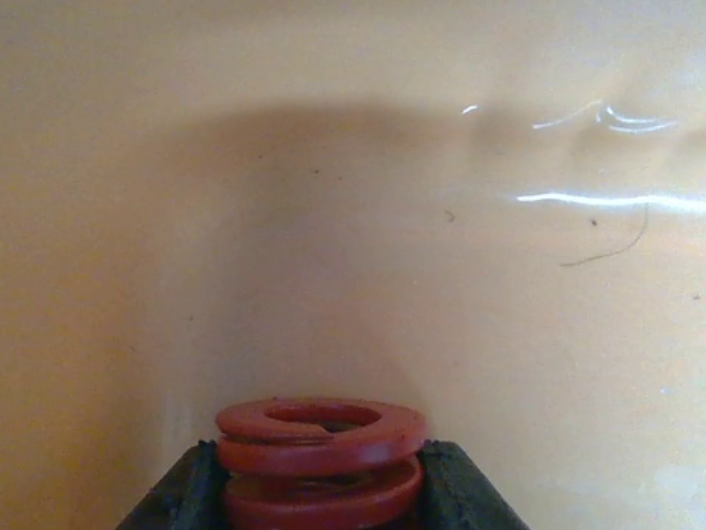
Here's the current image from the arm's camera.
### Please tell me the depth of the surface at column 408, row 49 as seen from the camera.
About 9.0 cm from the camera.

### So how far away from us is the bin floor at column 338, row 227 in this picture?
About 10.0 cm.

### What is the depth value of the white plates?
This photo doesn't show any white plates.

